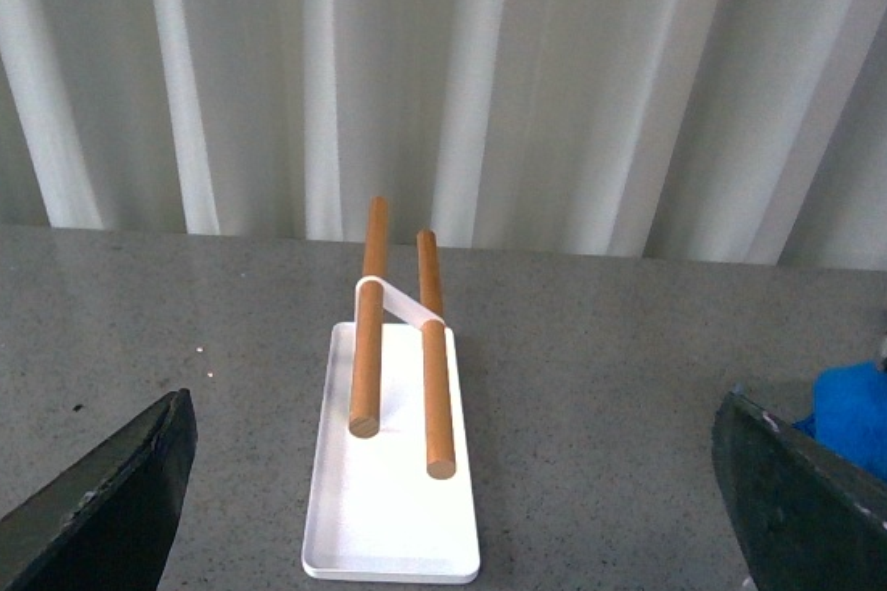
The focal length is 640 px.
wrist-cam fingertip alignment to the white tray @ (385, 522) (millimetres) = left by 10, down by 267
jaw tips to the white tray forward along the gripper's axis (millimetres) = 201
